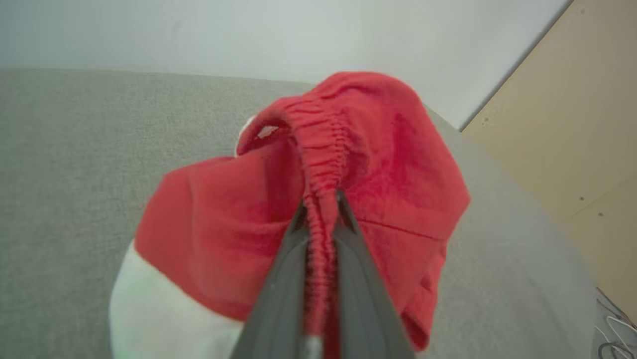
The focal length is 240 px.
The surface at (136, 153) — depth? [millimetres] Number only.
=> 172
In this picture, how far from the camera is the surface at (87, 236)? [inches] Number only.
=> 4.9
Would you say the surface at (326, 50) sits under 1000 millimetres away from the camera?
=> yep
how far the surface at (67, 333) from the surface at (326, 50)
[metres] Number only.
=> 0.581
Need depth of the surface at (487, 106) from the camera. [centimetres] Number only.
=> 110.6
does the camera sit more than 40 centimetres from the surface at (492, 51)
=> yep
